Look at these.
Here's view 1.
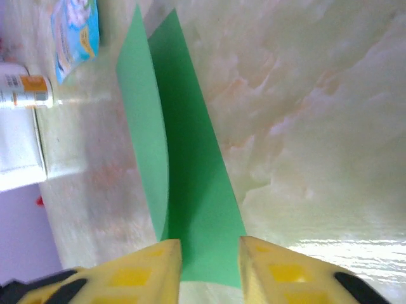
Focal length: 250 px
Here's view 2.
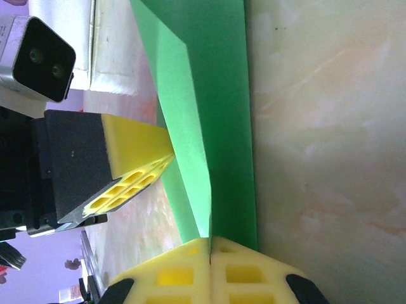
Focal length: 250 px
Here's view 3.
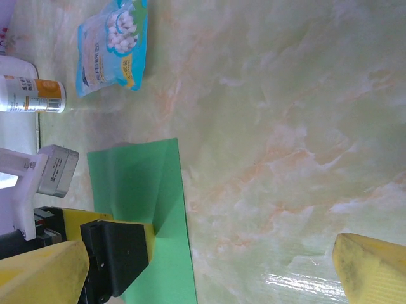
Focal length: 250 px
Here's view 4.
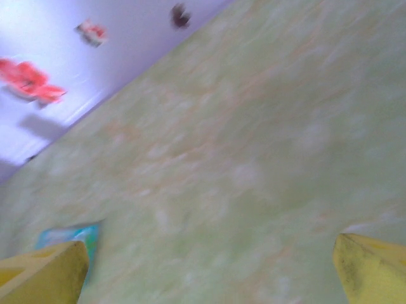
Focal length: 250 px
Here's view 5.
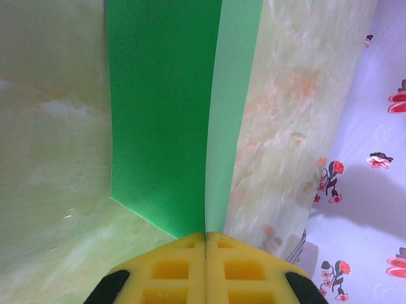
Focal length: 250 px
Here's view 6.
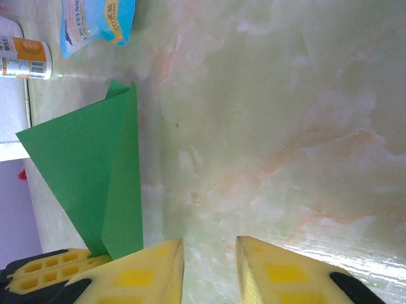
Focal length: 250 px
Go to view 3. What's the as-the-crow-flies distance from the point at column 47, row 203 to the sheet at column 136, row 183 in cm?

The real-world distance between the point at column 47, row 203 and the sheet at column 136, row 183 is approximately 35.8 centimeters.

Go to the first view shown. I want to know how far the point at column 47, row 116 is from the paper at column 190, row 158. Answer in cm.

The actual distance between the point at column 47, row 116 and the paper at column 190, row 158 is close to 39.4 centimeters.

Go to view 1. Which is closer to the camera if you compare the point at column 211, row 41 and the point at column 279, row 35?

For the point at column 211, row 41 versus the point at column 279, row 35, closer to the camera is the point at column 279, row 35.

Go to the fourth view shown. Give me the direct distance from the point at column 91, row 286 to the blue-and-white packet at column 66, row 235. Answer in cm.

The vector from the point at column 91, row 286 to the blue-and-white packet at column 66, row 235 has a length of 9.2 centimeters.

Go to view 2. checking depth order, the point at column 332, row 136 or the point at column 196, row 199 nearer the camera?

Comparing the point at column 332, row 136 and the point at column 196, row 199, the smaller distance from the camera belongs to the point at column 332, row 136.

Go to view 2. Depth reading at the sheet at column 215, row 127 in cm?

The estimated depth of the sheet at column 215, row 127 from the camera is 9.1 centimeters.

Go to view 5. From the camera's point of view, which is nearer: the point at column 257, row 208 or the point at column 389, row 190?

In the comparison between the point at column 257, row 208 and the point at column 389, row 190, the closer to the camera is the point at column 257, row 208.

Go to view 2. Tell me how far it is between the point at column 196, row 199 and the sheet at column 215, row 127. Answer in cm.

Between the point at column 196, row 199 and the sheet at column 215, row 127, the distance is 3.5 centimeters.

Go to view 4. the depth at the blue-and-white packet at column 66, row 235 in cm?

Seen from the camera, the blue-and-white packet at column 66, row 235 lies at a depth of 36.9 centimeters.

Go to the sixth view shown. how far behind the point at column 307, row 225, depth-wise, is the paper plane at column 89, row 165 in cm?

The paper plane at column 89, row 165 is farther from the camera than the point at column 307, row 225 by 5.4 centimeters.

